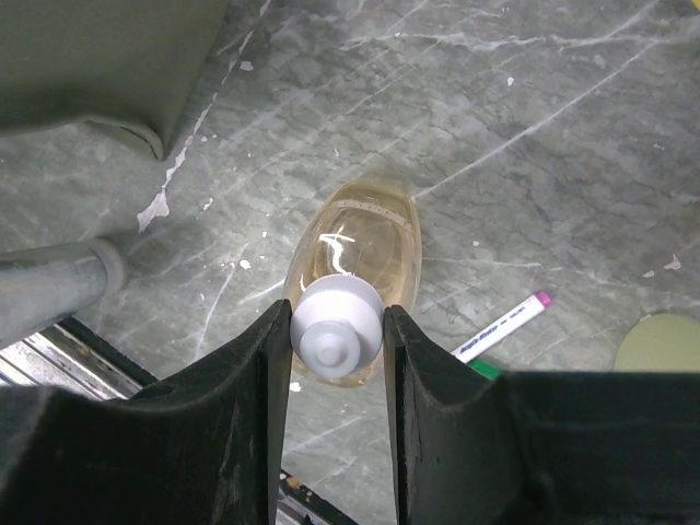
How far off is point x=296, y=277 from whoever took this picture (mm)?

~165 mm

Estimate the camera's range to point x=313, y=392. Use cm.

~34.6 cm

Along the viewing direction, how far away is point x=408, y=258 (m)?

~0.169 m

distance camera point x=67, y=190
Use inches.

~13.3 in

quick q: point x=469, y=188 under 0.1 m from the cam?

No

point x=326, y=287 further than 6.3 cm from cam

Yes

